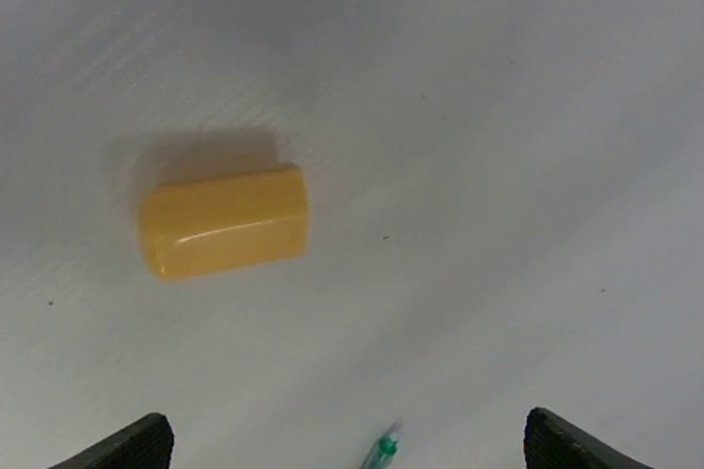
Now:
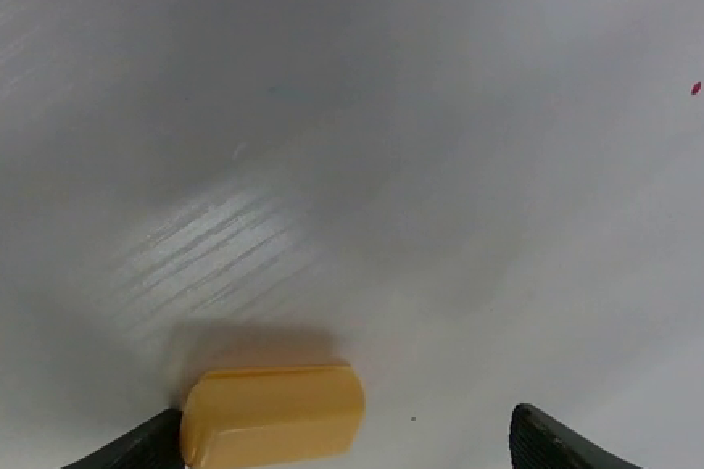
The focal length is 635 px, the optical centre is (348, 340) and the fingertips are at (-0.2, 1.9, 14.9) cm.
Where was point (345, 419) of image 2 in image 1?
[297, 217]
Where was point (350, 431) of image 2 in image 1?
[303, 231]
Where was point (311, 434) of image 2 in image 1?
[266, 232]
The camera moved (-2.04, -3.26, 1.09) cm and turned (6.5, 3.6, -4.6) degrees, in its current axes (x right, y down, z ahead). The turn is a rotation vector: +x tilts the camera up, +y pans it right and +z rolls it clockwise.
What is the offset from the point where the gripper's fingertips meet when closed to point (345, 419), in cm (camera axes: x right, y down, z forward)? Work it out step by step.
Match in image 1: (297, 217)
Lens distortion: small
Corrected for the turn = (297, 217) rotated by (-6.5, -3.6, 4.6) degrees = (265, 285)
Shift in y = 285 - 419 = -134 px
Pixels from centre = 285 - 340 = -55 px
Depth = (focal length * move down - pixels from centre * move ahead) / shift = (635 * (-3.26) - (-55) * 1.09) / (-134) = (-2070.1 - (-59.95)) / (-134) = -2010.15 / (-134) = 15.0 cm
Right of the camera = (x - centre x) * depth / focal length = (345 - 348) * 15.0 / 635 = -0.1 cm
Down from the camera = (y - centre y) * depth / focal length = (419 - 340) * 15.0 / 635 = 1.9 cm
From the fingertips = (right, down, depth) - fingertips = (-0.1, 1.9, 15.0) - (-0.2, 1.9, 14.9) = (0.1, 0.0, 0.1) cm
Between the fingers? yes
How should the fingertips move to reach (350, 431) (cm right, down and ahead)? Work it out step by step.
Match in image 1: (303, 231)
Lens distortion: small
Corrected for the turn = (303, 231) rotated by (-6.5, -3.6, 4.6) degrees = (270, 299)
Shift in y = 299 - 431 = -132 px
Pixels from centre = 299 - 340 = -41 px
Depth = (focal length * move down - pixels from centre * move ahead) / shift = (635 * (-3.26) - (-41) * 1.09) / (-132) = (-2070.1 - (-44.69)) / (-132) = -2025.41 / (-132) = 15.3 cm
Right of the camera = (x - centre x) * depth / focal length = (350 - 348) * 15.3 / 635 = 0.0 cm
Down from the camera = (y - centre y) * depth / focal length = (431 - 340) * 15.3 / 635 = 2.2 cm
From the fingertips = (right, down, depth) - fingertips = (0.0, 2.2, 15.3) - (-0.2, 1.9, 14.9) = (0.2, 0.3, 0.4) cm
Between the fingers? yes
